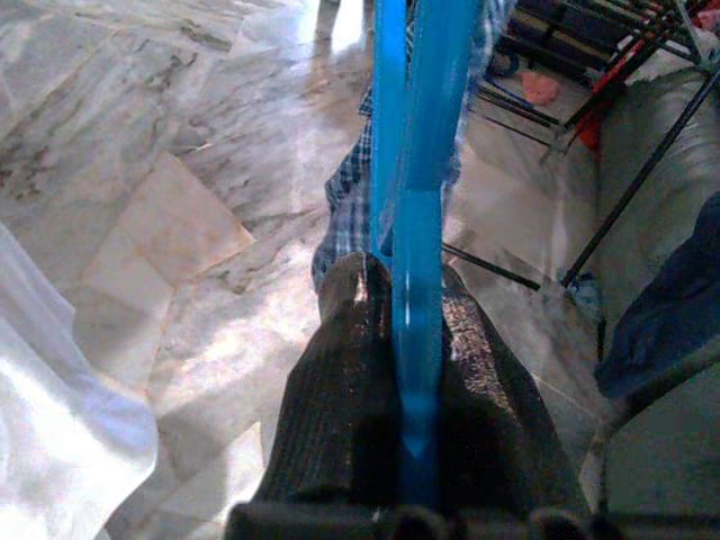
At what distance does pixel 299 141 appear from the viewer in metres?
1.160

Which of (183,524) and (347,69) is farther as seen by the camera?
(347,69)

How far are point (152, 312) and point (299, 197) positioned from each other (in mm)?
412

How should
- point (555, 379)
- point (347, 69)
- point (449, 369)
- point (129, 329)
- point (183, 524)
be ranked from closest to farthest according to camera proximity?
point (449, 369), point (183, 524), point (129, 329), point (555, 379), point (347, 69)

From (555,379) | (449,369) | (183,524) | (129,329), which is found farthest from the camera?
(555,379)

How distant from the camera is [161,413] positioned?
0.715 meters

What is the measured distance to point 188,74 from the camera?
1198mm

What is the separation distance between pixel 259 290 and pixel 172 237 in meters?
0.207

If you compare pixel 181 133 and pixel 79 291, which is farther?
pixel 181 133

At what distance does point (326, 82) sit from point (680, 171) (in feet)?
3.056

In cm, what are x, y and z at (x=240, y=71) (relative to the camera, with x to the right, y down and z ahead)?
(-33.5, -54.2, 126.4)

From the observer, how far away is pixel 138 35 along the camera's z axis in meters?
1.240

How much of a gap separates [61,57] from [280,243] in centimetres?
74.7

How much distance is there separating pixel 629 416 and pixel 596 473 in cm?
12.7

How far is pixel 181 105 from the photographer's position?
1.123 meters

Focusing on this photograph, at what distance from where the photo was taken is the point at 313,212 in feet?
3.388

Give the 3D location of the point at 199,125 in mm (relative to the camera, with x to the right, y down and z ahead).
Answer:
(-389, -339, 1098)

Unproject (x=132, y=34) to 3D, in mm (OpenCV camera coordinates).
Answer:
(-625, -633, 1236)

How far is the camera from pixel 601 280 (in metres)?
1.046

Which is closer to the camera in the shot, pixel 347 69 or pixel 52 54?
pixel 52 54

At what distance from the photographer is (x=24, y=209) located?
2.813ft

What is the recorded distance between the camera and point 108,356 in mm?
745

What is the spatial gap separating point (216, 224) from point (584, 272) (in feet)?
2.851
